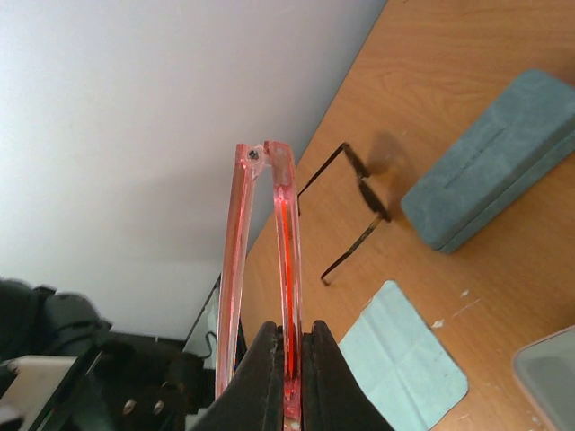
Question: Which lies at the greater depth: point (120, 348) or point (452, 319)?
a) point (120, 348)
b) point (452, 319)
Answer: b

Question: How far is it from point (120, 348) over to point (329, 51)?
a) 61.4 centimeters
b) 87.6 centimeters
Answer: a

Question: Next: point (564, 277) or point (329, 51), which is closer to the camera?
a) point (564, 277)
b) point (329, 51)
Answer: a

